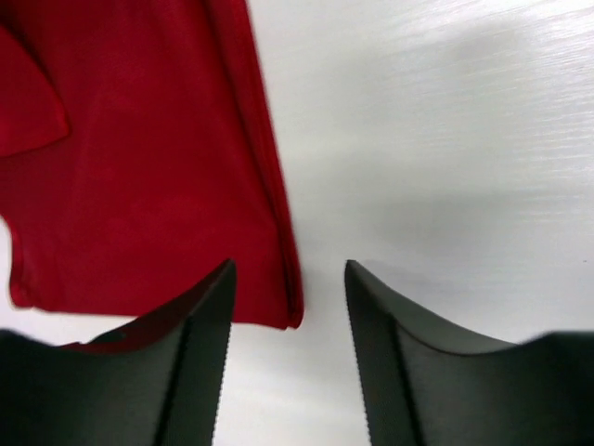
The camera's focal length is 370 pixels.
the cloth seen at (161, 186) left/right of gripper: Left
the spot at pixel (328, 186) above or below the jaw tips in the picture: Above
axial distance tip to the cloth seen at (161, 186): 6 cm
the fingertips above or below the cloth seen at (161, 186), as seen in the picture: Below
